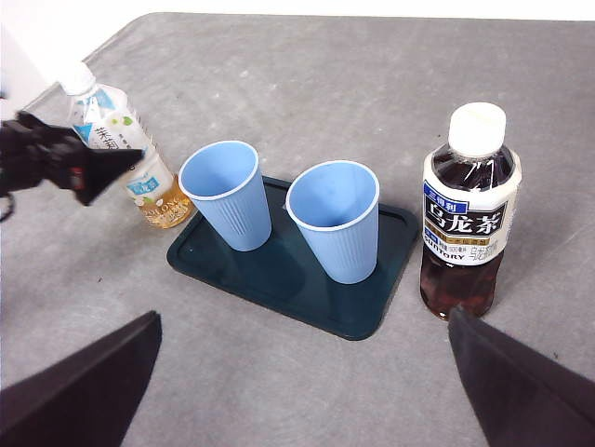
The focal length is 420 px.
1. How far must I translate sideways so my jaws align with the tray near column 280, row 280, in inches? Answer in JSON. Positive means left.
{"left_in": 1.0}
2. how far is the tray near column 280, row 280 in front of gripper along the direction its pointing
Report lengths in inches. Answer in JSON.
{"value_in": 11.3}
